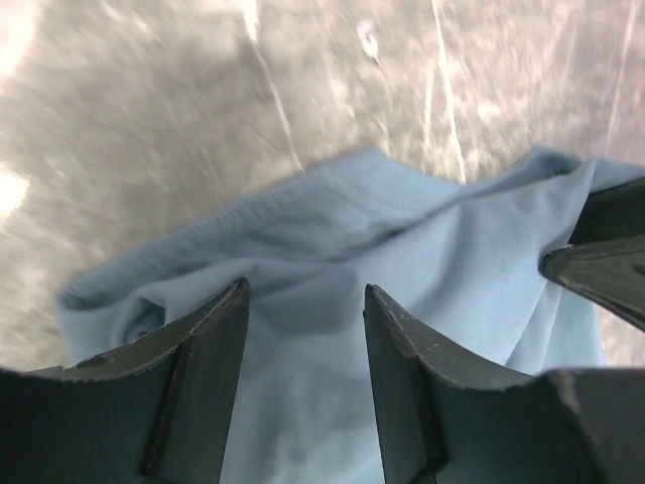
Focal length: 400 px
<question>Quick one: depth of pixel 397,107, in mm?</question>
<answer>~193 millimetres</answer>
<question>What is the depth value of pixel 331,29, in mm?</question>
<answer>~167 millimetres</answer>
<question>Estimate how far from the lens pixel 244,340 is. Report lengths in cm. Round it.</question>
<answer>~14 centimetres</answer>
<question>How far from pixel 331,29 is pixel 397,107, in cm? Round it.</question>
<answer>~5 centimetres</answer>
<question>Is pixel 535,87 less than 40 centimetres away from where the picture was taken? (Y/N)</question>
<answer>Y</answer>
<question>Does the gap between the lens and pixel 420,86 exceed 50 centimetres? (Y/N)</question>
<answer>N</answer>
